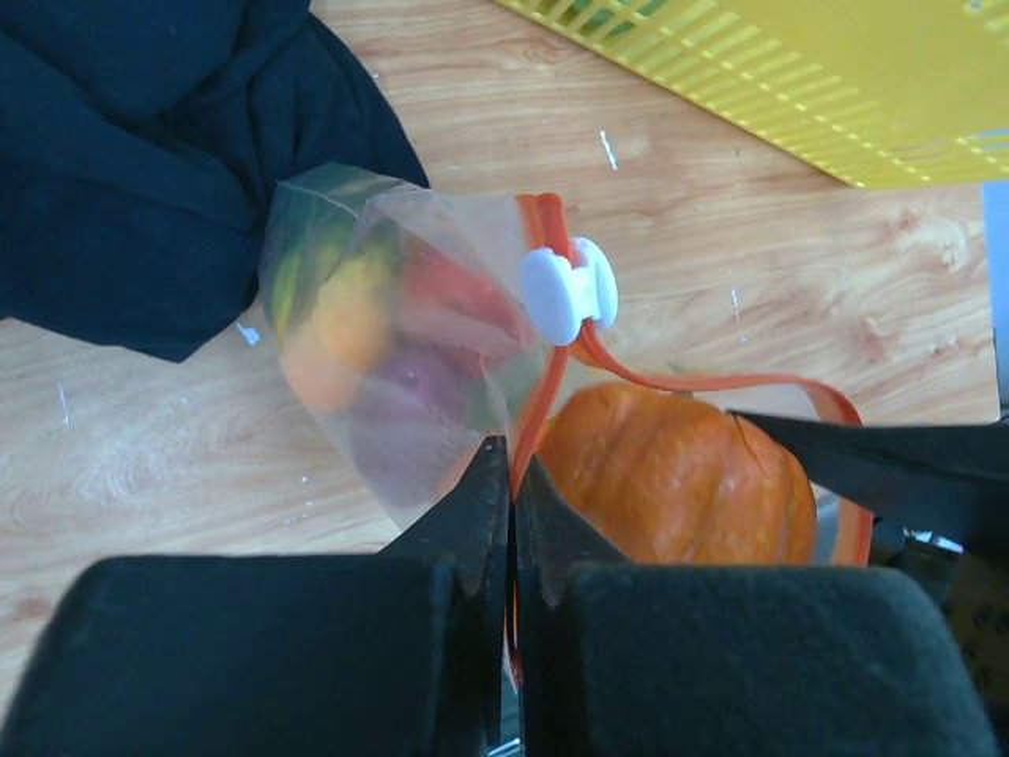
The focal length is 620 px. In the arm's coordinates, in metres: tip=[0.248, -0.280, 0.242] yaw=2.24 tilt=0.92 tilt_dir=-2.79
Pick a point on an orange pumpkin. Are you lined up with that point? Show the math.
Orange pumpkin: pixel (681, 481)
Spot straight below the gripper: (369, 406)
Error right in the image ≈ 0.032 m
Error up in the image ≈ -0.003 m
Image right, in the arm's axes = (cos(yaw), sin(yaw)) = (cos(2.24), sin(2.24)) = (-0.620, 0.784)
Image up, in the arm's axes = (-sin(yaw), cos(yaw)) = (-0.784, -0.620)
Move = error right × image right + error up × image up = 0.032 × (-0.620, 0.784) + (-0.003) × (-0.784, -0.620) = (-0.017, 0.027) m
New position = tip + move = (0.248, -0.280) + (-0.017, 0.027) = (0.231, -0.253) m
Length of the move = √((-0.017)² + 0.027²) = 0.032 m
Lined up (within 0.02 m)? 0.032 ≥ 0.02, so no
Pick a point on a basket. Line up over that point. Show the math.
Basket: pixel (885, 93)
Spot straight below the gripper: (369, 406)
Error right in the image ≈ 0.250 m
Error up in the image ≈ 0.178 m
Image right, in the arm's axes = (cos(yaw), sin(yaw)) = (cos(2.24), sin(2.24)) = (-0.620, 0.784)
Image up, in the arm's axes = (-sin(yaw), cos(yaw)) = (-0.784, -0.620)
Move = error right × image right + error up × image up = 0.250 × (-0.620, 0.784) + 0.178 × (-0.784, -0.620) = (-0.295, 0.086) m
New position = tip + move = (0.248, -0.280) + (-0.295, 0.086) = (-0.047, -0.194) m
Length of the move = √((-0.295)² + 0.086²) = 0.307 m
Already lined up (within 0.02 m)? 0.307 ≥ 0.02, so no
